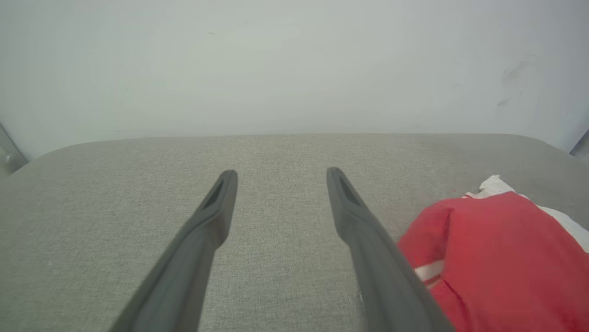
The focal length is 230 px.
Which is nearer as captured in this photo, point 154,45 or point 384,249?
point 384,249

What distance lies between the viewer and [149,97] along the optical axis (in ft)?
1.764

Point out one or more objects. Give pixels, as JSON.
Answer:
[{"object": "garment", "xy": [497, 257]}]

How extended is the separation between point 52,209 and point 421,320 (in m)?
0.385

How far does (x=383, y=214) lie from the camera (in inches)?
10.61

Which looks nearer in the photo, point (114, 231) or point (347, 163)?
point (114, 231)

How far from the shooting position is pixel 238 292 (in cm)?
19.3

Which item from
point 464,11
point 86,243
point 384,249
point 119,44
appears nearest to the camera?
point 384,249

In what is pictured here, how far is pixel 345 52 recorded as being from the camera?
1.770ft

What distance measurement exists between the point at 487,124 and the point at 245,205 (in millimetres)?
840

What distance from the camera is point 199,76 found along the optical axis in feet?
1.724

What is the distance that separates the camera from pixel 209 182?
0.305m

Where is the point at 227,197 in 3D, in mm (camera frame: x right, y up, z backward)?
(-25, -15, -88)

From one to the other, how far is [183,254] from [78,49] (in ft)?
2.093

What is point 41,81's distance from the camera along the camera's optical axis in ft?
1.583

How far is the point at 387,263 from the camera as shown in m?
0.061

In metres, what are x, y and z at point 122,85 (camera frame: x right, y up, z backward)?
(-0.394, 0.170, -0.514)

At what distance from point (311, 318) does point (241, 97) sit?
49.8 centimetres
